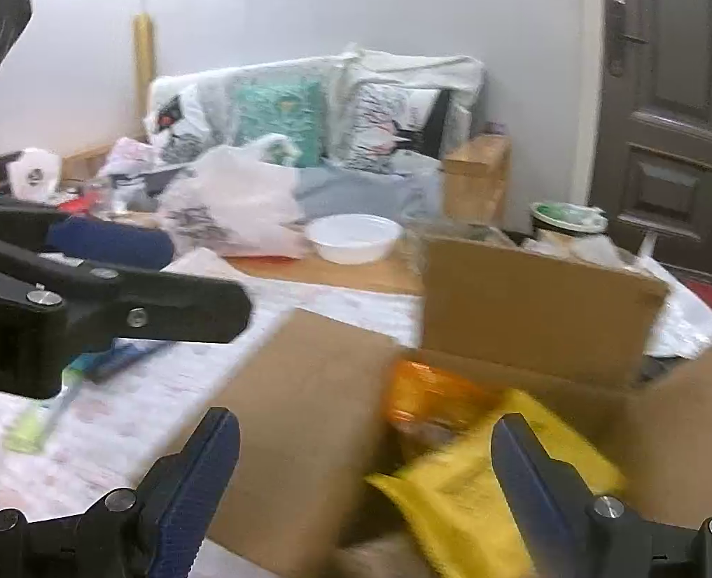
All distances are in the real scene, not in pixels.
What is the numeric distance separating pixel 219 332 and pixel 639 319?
194 mm

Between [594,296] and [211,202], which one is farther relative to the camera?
[211,202]

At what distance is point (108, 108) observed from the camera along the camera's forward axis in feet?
6.574

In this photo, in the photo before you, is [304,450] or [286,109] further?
[286,109]

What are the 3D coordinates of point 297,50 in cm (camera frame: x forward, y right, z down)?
(179.7, -27.8, -112.4)

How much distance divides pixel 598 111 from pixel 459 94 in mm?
585

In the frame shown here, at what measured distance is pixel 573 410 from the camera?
219 millimetres

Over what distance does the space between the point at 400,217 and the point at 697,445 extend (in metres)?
1.098

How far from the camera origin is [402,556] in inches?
6.20

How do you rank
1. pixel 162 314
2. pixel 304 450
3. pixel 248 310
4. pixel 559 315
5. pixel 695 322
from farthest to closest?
pixel 695 322 → pixel 559 315 → pixel 304 450 → pixel 248 310 → pixel 162 314

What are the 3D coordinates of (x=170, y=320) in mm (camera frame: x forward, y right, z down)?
(110, -51, 8)

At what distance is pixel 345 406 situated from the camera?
20.0 centimetres

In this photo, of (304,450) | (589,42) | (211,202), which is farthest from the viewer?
(589,42)

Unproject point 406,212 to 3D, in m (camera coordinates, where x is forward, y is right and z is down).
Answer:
(1.230, 0.145, -0.222)

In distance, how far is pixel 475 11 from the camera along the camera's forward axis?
1446 mm

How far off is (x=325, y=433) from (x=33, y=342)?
0.140 m

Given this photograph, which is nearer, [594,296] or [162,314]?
[162,314]

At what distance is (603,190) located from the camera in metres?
1.746

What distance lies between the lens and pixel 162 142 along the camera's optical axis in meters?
1.988

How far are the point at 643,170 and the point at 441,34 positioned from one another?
1103 mm

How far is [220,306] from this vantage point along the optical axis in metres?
0.123

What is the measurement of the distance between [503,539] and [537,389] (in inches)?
3.87

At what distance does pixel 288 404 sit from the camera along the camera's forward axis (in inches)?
7.78
